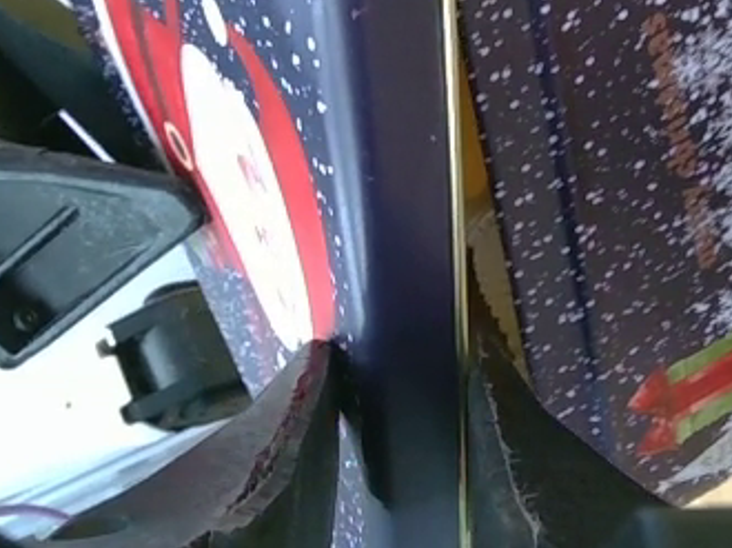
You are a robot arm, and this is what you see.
The point at (604, 349) appears at a camera distance of 0.150 metres.
The point at (276, 311) lies at roughly 0.177 metres from the camera.
Relative to the camera, the point at (220, 455) is deeper than the point at (178, 540) by 0.026 metres.
From the viewpoint of this photo, the point at (588, 513) is 0.073 metres away.
In camera coordinates, the point at (256, 265) has a depth of 0.180 metres.
By my estimate, the point at (515, 262) is 0.136 metres from the camera.
In the real scene, the point at (276, 311) and the point at (588, 513) are separated by 0.111 metres, point to point.
